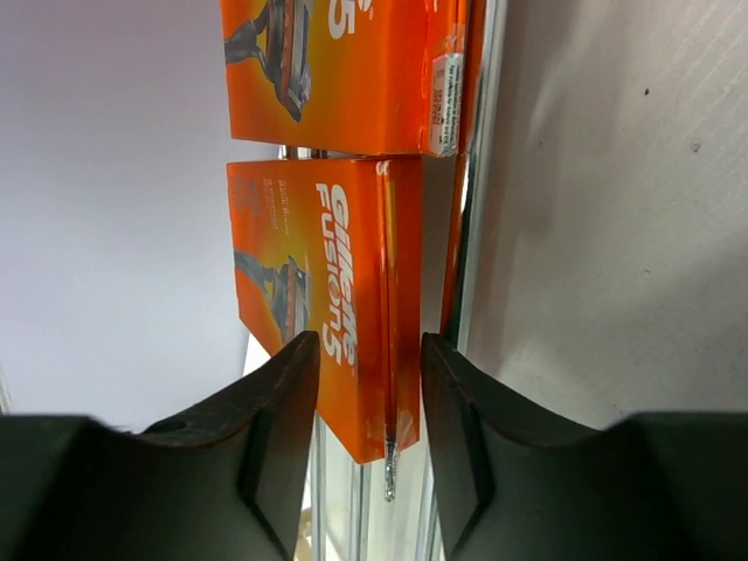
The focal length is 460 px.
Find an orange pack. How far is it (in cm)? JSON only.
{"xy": [325, 230], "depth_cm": 15.0}
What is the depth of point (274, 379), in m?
0.102
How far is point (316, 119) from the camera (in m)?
0.146
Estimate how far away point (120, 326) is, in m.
0.444
